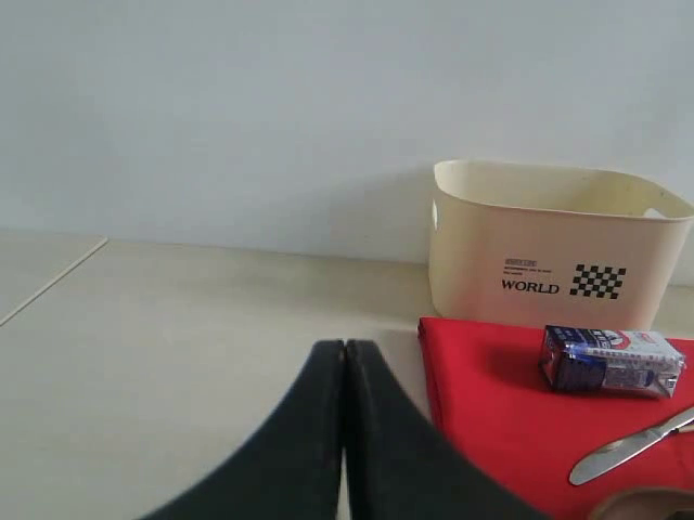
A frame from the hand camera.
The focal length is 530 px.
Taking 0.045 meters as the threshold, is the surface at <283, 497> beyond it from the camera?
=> Yes
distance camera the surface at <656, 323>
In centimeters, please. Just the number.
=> 57.2
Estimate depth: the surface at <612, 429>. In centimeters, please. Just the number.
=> 37.8
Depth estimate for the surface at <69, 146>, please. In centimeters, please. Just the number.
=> 65.2
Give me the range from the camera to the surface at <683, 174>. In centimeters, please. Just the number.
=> 61.0
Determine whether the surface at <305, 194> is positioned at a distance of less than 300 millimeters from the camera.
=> No
